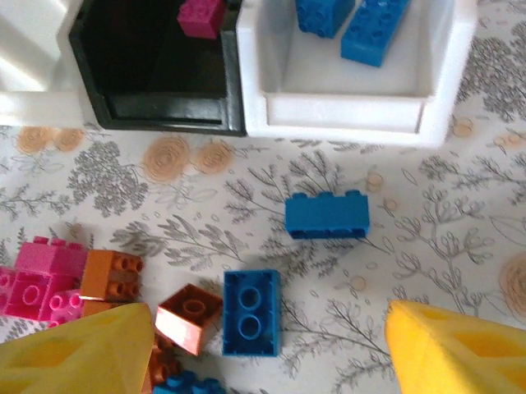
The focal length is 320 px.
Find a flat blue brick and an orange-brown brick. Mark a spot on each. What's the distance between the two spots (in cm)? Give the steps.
Flat blue brick: at (251, 311), depth ≈ 18.8 cm
Orange-brown brick: at (191, 316), depth ≈ 18.8 cm
Offset in the image plane ≈ 3.5 cm
Depth offset = 18.8 - 18.8 = 0.0 cm
Distance = sqrt(offset in the image plane^2 + depth offset^2) = sqrt(3.5^2 + 0.0^2) = 3.5 cm
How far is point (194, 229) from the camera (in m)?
0.235
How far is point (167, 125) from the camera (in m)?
0.230
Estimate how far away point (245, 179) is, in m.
0.238
